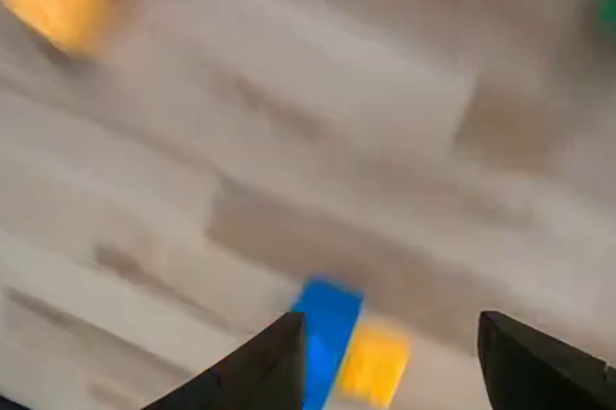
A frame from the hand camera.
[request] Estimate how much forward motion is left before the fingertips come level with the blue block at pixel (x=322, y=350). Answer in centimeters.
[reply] About 8.0 centimeters along the axis.
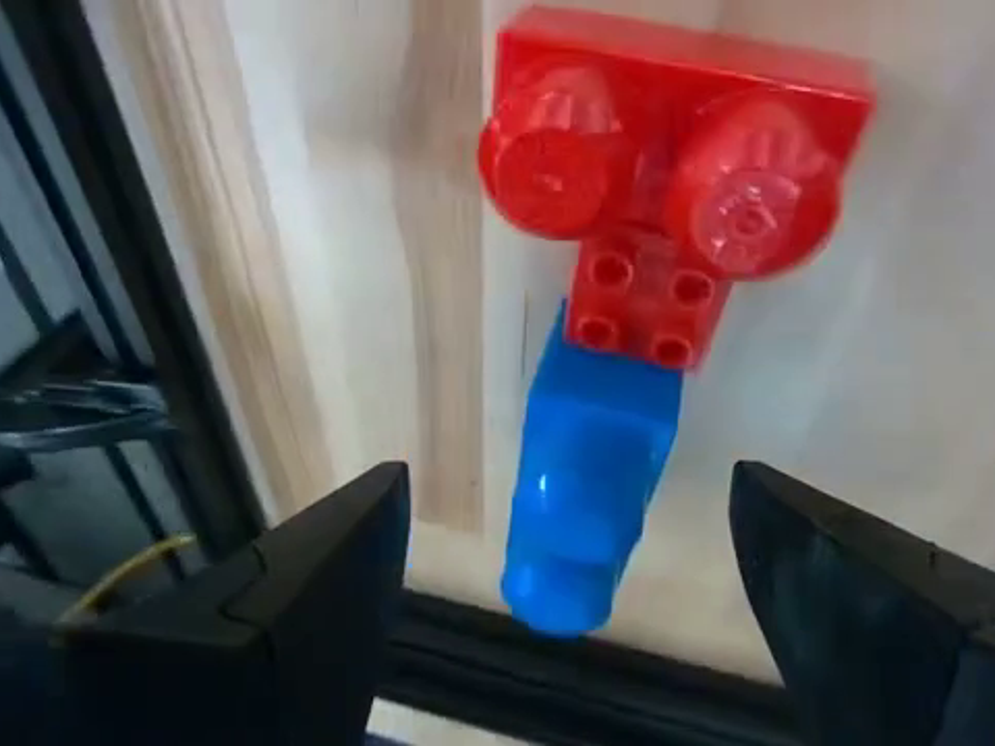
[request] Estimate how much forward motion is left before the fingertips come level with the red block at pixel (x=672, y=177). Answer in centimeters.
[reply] About 1.8 centimeters along the axis.
